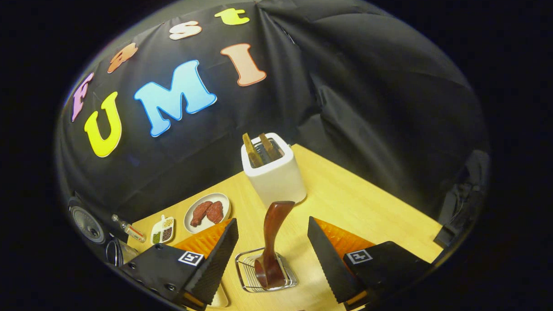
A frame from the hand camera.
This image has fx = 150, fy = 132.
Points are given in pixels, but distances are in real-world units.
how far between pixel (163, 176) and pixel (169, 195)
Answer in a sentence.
The actual distance between pixel (163, 176) and pixel (169, 195) is close to 11.8cm.
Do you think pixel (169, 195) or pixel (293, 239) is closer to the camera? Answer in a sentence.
Of pixel (169, 195) and pixel (293, 239), the one in front from the camera's view is pixel (293, 239).
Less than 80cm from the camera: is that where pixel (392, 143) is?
yes
